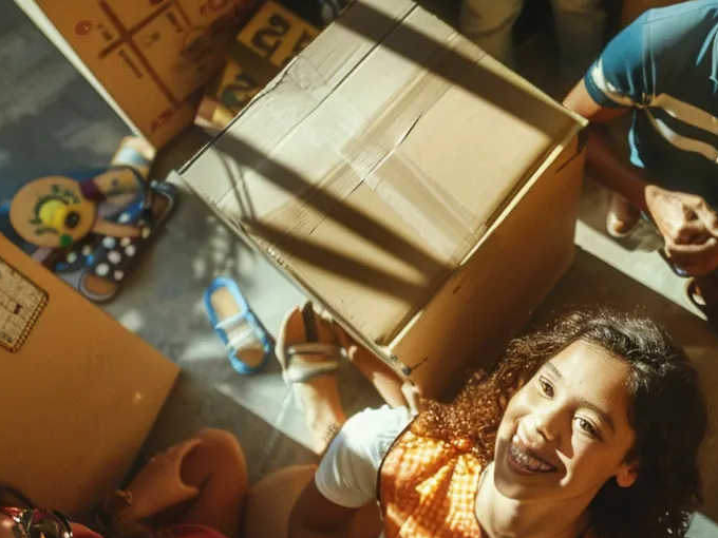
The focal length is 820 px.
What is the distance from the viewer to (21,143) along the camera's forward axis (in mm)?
2450

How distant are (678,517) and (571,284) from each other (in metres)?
0.78

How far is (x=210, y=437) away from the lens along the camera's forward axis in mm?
1864

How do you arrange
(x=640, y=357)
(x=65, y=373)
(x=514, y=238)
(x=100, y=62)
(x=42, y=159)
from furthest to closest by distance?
1. (x=42, y=159)
2. (x=100, y=62)
3. (x=65, y=373)
4. (x=514, y=238)
5. (x=640, y=357)

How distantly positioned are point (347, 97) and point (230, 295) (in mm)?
854

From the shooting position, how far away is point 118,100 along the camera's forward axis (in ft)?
7.04

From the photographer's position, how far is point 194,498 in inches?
72.2

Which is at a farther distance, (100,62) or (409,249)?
(100,62)

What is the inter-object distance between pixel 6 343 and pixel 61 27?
694 millimetres

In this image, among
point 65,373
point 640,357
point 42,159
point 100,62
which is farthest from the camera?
point 42,159

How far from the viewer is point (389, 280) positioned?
1.32 metres

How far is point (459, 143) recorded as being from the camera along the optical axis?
1351 mm

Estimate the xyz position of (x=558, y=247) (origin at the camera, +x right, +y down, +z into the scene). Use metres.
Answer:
(0.44, -0.05, 1.77)

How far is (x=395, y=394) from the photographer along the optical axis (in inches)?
73.6

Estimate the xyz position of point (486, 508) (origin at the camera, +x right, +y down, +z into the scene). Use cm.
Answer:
(21, 38, 131)

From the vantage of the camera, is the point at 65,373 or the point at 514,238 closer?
the point at 514,238

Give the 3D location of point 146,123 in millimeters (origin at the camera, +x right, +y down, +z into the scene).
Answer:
(-498, -365, 2257)

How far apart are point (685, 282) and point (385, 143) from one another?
100cm

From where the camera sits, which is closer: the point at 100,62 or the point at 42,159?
the point at 100,62

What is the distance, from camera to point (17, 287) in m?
1.54

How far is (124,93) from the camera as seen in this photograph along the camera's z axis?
7.01 feet

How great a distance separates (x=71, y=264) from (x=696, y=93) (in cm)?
157

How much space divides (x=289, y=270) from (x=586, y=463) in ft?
1.78
